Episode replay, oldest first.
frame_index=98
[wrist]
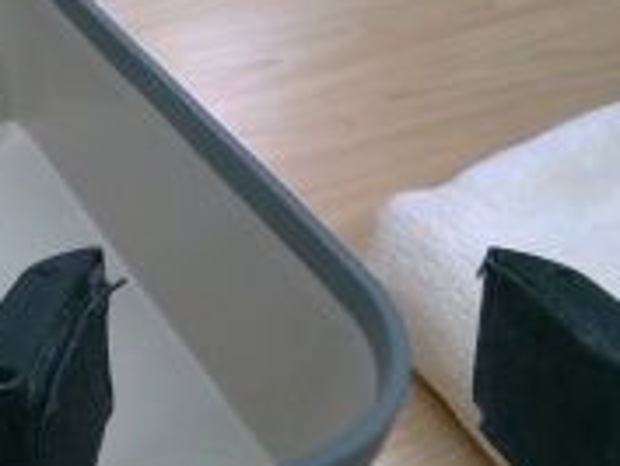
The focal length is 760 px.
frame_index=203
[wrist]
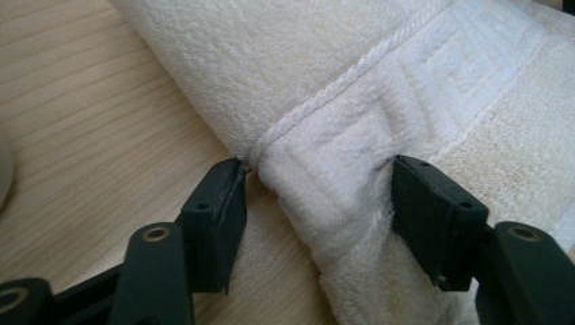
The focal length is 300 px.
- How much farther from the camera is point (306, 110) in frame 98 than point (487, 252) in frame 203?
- 32.8 centimetres
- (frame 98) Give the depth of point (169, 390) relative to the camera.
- 25.3 centimetres
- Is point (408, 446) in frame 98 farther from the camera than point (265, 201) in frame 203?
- yes
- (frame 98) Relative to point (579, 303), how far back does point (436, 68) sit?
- 35.7 centimetres
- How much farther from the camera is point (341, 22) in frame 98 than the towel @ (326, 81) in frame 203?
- 37.3 centimetres
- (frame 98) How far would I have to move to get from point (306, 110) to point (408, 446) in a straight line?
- 19.3 centimetres
